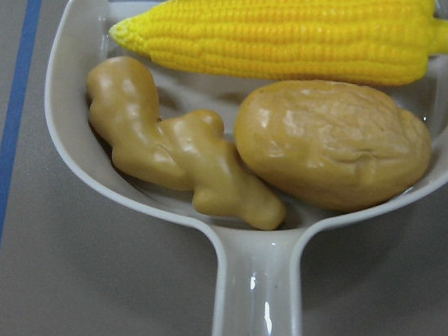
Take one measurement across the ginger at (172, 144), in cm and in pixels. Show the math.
True size ≈ 12.7 cm
Endpoints: (87, 87), (283, 219)
Size in the image = √((283 − 87)² + (219 − 87)²) = 236 px
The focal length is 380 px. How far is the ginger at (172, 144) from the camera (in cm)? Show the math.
Depth = focal length × true size ÷ size in the image = 380 × 12.7 ÷ 236 = 20.4 cm
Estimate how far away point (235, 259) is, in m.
0.151
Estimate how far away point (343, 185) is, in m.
0.174
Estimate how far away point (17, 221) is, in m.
0.222
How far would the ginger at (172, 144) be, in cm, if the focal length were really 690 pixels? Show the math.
Depth = focal length × true size ÷ size in the image = 690 × 12.7 ÷ 236 = 37.1 cm
